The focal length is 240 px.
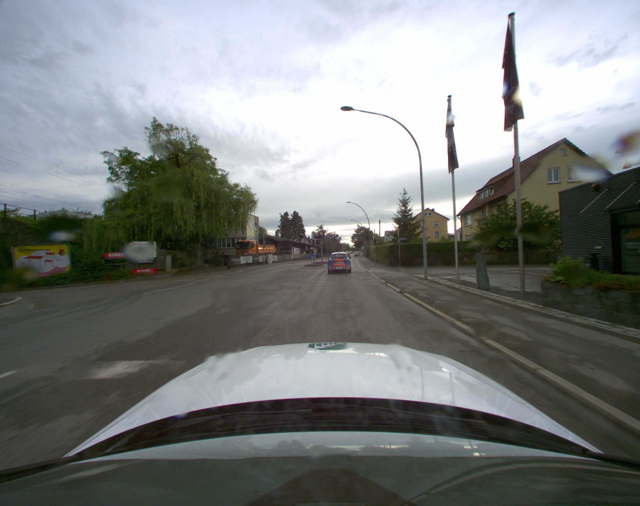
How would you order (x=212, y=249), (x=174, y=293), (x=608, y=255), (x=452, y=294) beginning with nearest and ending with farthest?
(x=452, y=294)
(x=174, y=293)
(x=608, y=255)
(x=212, y=249)

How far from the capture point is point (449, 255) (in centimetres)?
2068

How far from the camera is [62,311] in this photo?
6644 millimetres

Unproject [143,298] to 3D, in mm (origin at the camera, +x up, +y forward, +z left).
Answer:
(-1632, 8378, 6347)

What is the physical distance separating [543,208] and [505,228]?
15.3 ft

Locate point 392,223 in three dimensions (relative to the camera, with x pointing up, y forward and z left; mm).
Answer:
(3579, 30790, -8760)

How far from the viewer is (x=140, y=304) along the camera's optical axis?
7.51m

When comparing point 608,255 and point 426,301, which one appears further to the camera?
point 608,255

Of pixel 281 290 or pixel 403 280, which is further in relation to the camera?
pixel 403 280

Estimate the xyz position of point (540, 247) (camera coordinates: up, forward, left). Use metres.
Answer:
(0.40, 22.97, -20.76)

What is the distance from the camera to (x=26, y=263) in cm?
1915

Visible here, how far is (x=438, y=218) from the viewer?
207 ft

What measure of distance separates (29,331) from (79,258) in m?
20.7

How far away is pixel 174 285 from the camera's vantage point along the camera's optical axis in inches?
476

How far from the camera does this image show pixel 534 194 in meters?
23.1

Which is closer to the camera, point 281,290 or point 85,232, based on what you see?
point 281,290

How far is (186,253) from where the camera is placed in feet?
107

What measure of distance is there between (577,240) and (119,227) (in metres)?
31.4

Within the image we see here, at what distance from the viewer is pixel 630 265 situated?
10.7 m

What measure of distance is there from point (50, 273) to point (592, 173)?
4825cm

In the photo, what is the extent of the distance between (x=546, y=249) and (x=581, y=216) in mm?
13904

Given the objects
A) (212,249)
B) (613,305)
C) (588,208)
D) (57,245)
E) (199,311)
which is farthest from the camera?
(212,249)

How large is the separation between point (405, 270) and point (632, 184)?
10.5m
